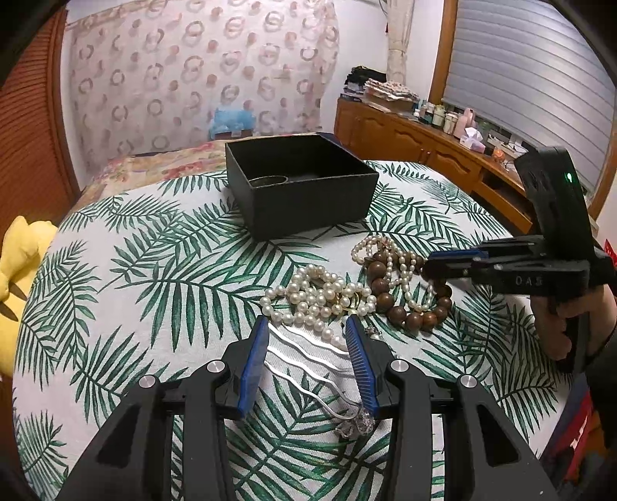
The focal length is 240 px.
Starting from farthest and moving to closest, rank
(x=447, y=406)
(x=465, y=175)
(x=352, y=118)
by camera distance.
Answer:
(x=352, y=118)
(x=465, y=175)
(x=447, y=406)

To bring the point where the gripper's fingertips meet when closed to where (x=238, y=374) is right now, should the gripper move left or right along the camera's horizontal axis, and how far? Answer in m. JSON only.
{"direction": "left", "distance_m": 0.025}

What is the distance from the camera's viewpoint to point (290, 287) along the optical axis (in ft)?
0.553

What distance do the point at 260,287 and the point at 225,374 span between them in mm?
108

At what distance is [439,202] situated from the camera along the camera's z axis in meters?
0.319

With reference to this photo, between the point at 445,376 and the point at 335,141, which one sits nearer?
the point at 445,376

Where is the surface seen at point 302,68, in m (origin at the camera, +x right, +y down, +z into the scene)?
(-0.052, -1.649, 1.519)

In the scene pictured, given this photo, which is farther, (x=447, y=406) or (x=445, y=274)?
(x=445, y=274)

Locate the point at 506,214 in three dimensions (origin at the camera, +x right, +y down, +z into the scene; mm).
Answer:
(995, -242, 863)

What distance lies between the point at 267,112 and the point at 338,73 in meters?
0.776

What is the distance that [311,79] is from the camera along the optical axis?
162.1 centimetres

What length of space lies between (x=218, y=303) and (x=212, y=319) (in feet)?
0.047

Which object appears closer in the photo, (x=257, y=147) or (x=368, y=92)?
(x=257, y=147)

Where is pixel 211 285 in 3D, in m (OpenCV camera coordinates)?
(-0.075, 0.018, 0.174)

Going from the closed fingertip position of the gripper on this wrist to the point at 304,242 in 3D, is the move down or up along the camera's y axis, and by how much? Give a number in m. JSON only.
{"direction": "up", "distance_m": 0.053}

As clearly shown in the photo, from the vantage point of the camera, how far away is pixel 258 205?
7.16 inches

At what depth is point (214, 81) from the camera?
4.541 feet

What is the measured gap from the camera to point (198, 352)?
0.444 ft

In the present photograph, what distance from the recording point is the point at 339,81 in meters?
1.737

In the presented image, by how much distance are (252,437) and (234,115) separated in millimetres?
2095

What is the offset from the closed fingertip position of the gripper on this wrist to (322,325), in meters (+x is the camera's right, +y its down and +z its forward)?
(0.010, 0.008, 0.028)

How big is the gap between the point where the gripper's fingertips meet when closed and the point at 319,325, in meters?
0.030

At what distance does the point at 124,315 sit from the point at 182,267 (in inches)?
2.62

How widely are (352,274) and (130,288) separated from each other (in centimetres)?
19.2

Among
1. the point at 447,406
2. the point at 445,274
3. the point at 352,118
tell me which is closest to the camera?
the point at 447,406

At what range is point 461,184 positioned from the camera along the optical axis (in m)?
1.080

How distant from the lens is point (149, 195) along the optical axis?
0.257 metres
